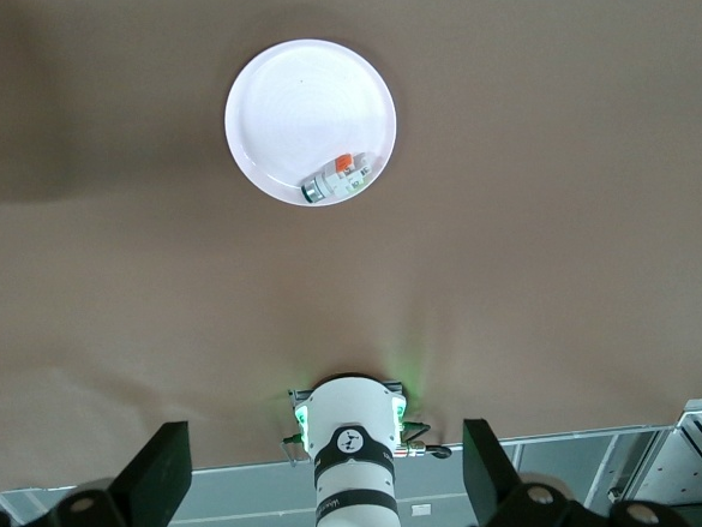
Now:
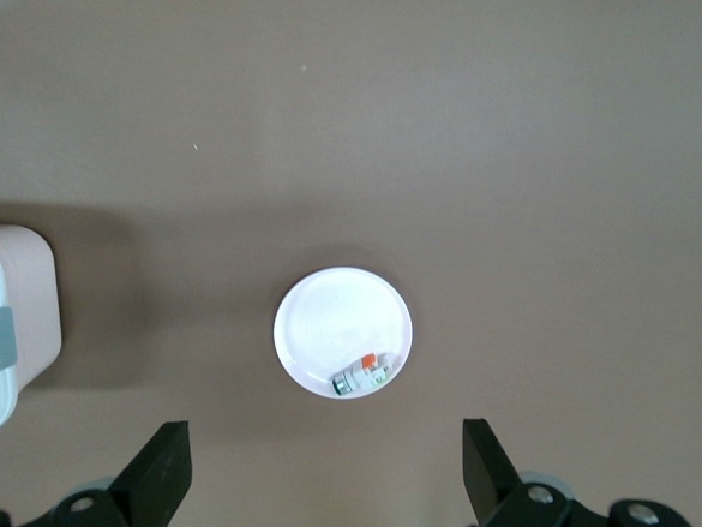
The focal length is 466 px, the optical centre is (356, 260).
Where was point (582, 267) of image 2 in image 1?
[617, 40]
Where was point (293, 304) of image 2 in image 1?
[247, 92]
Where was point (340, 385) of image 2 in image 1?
[310, 192]
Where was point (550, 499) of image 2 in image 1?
on the gripper
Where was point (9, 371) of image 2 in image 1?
out of view
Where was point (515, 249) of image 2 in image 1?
[535, 13]
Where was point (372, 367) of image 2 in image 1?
[348, 171]
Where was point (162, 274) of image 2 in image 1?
[66, 51]
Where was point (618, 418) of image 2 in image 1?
[617, 224]
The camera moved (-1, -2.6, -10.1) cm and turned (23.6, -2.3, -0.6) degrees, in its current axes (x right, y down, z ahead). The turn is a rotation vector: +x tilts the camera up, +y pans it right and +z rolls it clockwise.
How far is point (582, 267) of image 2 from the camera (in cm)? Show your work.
In image 1: (617, 40)
Lens distortion: small
With the camera's turn undone = (617, 40) rotated by (-23.6, 2.3, 0.6) degrees = (617, 247)
Disparity in x = 617 - 582 = 35 px
Pixels from centre = 617 - 356 = 261 px
Depth = (focal length · move right - pixels from centre · move ahead) / disparity = (466 · (-1) - 261 · (-10.1)) / 35 = (-466 - (-2636.1)) / 35 = 2170.1 / 35 = 62.0 cm
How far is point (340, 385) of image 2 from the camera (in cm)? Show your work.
In image 1: (310, 192)
Lens distortion: small
With the camera's turn undone = (310, 192) rotated by (-23.6, 2.3, 0.6) degrees = (328, 387)
Disparity in x = 328 - 340 = -12 px
Pixels from centre = 328 - 356 = -28 px
Depth = (focal length · move right - pixels from centre · move ahead) / disparity = (466 · (-1) - (-28) · (-10.1)) / (-12) = (-466 - 282.8) / (-12) = -748.8 / (-12) = 62.4 cm
